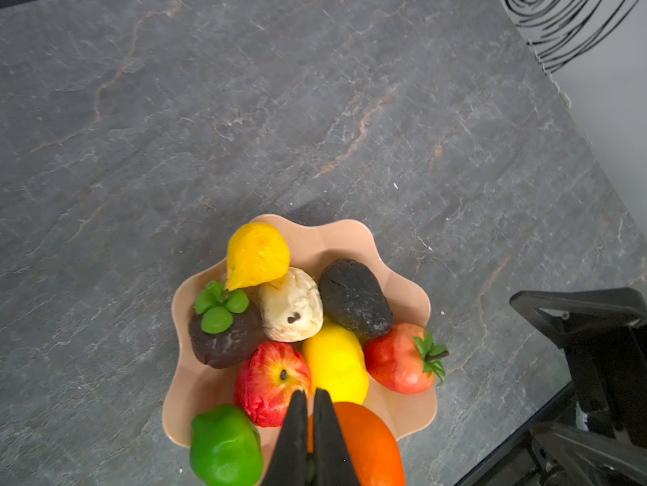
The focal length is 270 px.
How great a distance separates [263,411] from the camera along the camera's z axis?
214 mm

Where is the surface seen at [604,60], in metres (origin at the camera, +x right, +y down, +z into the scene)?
(0.440, -0.268, 0.452)

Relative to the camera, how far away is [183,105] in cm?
33.2

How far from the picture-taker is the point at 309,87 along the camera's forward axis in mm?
374

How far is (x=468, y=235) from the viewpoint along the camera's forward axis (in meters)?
0.380

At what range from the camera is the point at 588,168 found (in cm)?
44.9

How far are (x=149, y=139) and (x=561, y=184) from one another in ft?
1.914

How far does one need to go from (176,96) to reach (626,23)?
2.096ft

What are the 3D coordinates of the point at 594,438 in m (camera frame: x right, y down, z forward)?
(0.151, 0.102, 0.156)

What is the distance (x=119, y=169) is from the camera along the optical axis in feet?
0.992

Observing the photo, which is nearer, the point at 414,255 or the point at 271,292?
the point at 271,292

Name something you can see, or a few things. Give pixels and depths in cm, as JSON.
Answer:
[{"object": "fruit bowl", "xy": [325, 242], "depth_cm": 28.9}]

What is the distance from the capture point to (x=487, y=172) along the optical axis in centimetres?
40.8

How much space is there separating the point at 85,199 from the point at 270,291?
0.238 metres

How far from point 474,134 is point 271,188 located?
0.312m

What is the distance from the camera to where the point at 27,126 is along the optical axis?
29.0 centimetres

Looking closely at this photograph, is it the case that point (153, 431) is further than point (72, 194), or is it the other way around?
point (72, 194)

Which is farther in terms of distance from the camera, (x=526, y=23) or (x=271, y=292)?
(x=526, y=23)
